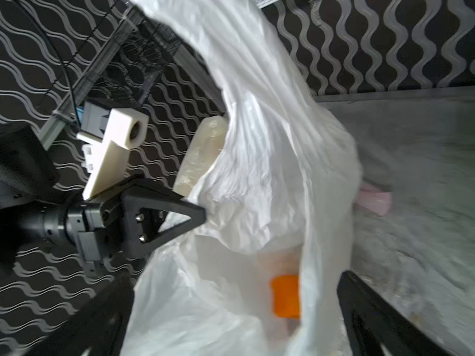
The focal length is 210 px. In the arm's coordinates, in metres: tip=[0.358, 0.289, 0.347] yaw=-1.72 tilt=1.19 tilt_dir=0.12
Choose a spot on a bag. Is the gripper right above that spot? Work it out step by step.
Bag: pixel (256, 146)
Where the gripper would land: (361, 321)
Error right in the picture ~ -0.007 m
Error up in the picture ~ 0.112 m
Picture right, in the arm's axes = (cos(yaw), sin(yaw)) = (cos(-1.72), sin(-1.72)) = (-0.149, -0.989)
Picture up, in the arm's axes = (-sin(yaw), cos(yaw)) = (0.989, -0.149)
Move = error right * picture right + error up * picture up = -0.007 * (-0.149, -0.989) + 0.112 * (0.989, -0.149) = (0.112, -0.010) m
Target = tip + move = (0.358, 0.289) + (0.112, -0.010) = (0.470, 0.279) m
Distance to move = sqrt(0.112**2 + (-0.010)**2) = 0.112 m
Lined up (within 0.02 m)? 0.112 >= 0.02, so no
